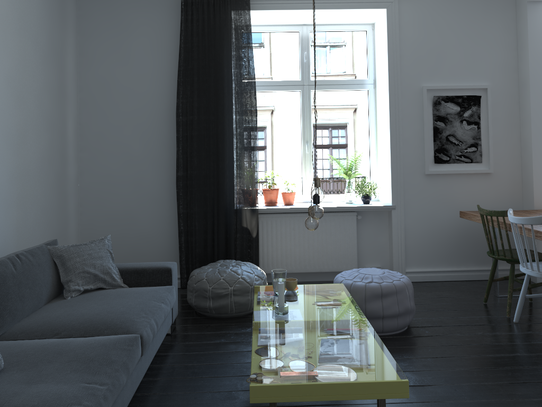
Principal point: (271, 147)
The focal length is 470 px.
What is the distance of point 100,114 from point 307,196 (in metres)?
2.33

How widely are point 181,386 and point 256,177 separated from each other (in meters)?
2.25

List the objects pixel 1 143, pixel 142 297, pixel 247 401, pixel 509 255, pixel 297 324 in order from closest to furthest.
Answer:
pixel 247 401 < pixel 142 297 < pixel 1 143 < pixel 509 255 < pixel 297 324

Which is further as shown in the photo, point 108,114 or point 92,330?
point 108,114

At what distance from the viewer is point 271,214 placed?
468 centimetres

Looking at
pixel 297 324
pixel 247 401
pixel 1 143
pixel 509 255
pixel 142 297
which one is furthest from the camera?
pixel 297 324

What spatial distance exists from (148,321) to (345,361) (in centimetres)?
719

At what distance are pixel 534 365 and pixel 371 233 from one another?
214 cm

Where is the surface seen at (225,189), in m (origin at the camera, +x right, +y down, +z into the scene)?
(-0.44, 0.41, 4.54)

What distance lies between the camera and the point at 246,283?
370 cm

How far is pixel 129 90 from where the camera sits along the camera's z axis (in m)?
4.67

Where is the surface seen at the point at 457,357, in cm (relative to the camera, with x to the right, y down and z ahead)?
(115, 130, 288)

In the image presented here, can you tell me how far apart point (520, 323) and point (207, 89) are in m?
3.28

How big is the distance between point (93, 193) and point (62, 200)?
405mm

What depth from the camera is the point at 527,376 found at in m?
2.62

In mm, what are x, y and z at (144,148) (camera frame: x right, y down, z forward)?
(-1261, 8, 4656)

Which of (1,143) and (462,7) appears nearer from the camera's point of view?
(1,143)

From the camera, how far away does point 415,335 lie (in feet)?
10.7

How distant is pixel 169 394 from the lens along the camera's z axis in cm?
250

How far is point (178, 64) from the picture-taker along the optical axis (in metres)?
4.69

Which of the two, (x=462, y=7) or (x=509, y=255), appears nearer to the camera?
(x=509, y=255)

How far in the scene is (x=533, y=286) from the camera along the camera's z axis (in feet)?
11.9

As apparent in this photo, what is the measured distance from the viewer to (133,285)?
3.35 meters
